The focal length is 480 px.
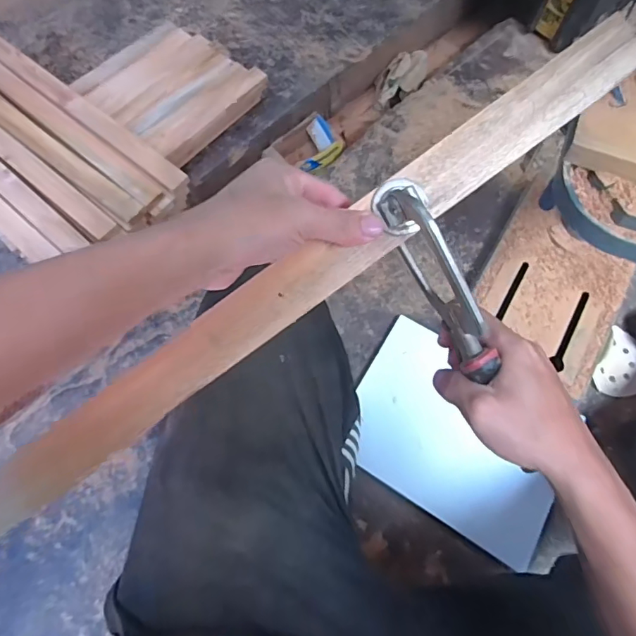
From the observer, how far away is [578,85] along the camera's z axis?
1.000ft

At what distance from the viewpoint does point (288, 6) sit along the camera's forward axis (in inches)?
47.44

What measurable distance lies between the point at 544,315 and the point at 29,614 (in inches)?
37.48

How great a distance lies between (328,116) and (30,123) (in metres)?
0.70

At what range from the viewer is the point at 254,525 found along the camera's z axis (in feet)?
1.37

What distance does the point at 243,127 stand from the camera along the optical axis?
3.572 feet

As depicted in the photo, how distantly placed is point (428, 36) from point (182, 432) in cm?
135.3

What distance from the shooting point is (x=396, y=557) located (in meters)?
0.80

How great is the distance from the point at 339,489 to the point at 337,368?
11.3 centimetres

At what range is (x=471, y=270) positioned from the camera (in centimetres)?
95.2

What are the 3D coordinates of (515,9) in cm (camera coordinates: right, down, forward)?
(52.3, -81.7, 115.3)

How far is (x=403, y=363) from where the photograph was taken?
86.6 cm

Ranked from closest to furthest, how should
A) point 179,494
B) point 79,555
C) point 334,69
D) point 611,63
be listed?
1. point 611,63
2. point 179,494
3. point 79,555
4. point 334,69

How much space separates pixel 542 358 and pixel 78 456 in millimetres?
333

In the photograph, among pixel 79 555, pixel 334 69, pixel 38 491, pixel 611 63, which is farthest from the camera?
pixel 334 69

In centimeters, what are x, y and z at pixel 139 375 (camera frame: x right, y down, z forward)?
(-11.9, 3.5, 33.2)

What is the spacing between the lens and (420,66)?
1215 millimetres

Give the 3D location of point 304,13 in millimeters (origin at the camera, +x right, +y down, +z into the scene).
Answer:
(-34, -824, 1195)

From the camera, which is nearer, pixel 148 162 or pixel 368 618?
pixel 368 618

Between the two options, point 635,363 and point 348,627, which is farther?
point 635,363

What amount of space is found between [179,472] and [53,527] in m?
0.55

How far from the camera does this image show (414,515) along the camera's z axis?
799 mm
